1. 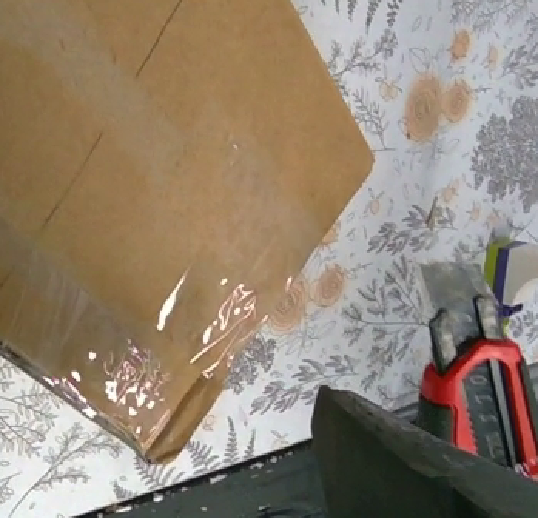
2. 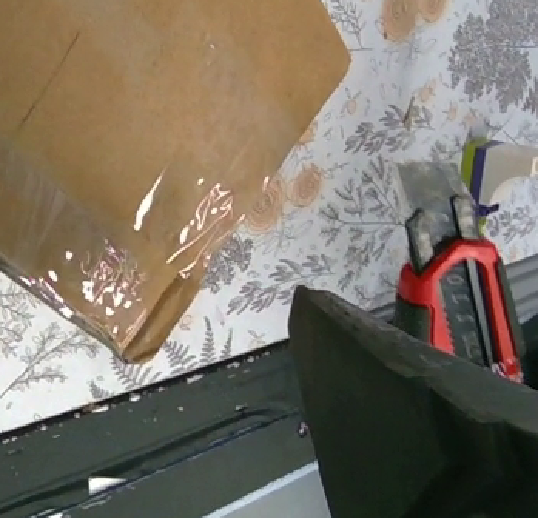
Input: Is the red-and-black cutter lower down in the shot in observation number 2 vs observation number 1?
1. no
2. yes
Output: 1.
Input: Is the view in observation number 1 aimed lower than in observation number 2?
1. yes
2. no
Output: 2.
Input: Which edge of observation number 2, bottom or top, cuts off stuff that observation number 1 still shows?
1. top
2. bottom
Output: 1.
